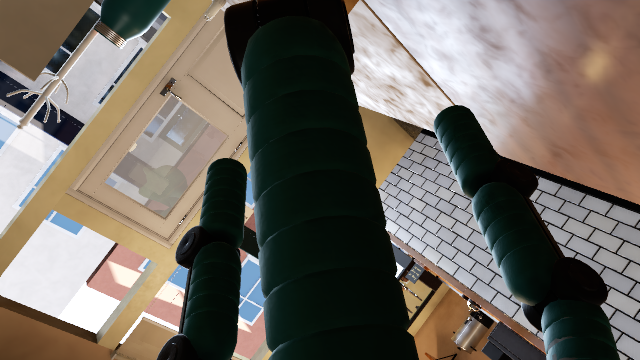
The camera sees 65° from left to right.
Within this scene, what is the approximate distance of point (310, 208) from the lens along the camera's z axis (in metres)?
0.06

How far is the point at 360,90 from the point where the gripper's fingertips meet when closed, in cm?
71.4

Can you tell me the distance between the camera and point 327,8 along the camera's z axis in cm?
7.3

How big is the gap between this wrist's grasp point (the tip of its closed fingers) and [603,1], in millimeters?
213

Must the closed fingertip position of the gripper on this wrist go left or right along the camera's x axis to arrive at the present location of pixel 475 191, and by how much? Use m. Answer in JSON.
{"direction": "right", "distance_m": 0.050}

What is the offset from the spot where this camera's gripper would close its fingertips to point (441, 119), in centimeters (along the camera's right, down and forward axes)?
(4.3, 0.3, 1.4)

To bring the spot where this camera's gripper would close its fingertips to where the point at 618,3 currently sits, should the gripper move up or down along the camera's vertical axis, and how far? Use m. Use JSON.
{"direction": "up", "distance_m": 0.074}

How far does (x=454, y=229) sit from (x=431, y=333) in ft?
9.02

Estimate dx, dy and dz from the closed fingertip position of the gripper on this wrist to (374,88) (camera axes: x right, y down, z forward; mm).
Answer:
(84, -120, 624)

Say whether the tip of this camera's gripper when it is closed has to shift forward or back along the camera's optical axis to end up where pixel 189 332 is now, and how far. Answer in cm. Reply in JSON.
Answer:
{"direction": "back", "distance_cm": 3.2}

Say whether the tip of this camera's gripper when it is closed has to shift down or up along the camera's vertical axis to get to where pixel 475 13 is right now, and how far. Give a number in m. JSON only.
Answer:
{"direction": "up", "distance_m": 0.105}

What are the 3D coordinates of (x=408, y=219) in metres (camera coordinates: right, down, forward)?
(0.618, 0.276, 3.502)

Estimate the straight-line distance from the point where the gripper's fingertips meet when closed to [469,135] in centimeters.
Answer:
5.1

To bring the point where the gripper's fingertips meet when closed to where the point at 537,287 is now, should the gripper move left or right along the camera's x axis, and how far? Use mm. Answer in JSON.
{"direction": "right", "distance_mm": 55}

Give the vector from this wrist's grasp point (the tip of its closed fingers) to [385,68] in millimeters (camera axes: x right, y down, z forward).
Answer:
(85, -123, 496)

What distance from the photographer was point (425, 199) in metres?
3.49

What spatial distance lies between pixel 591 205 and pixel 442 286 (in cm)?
317.0

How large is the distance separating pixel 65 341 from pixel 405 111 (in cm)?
401.1

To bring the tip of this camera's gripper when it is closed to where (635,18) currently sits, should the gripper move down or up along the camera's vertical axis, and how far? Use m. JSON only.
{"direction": "up", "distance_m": 0.066}

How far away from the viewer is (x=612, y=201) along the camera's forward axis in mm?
2559
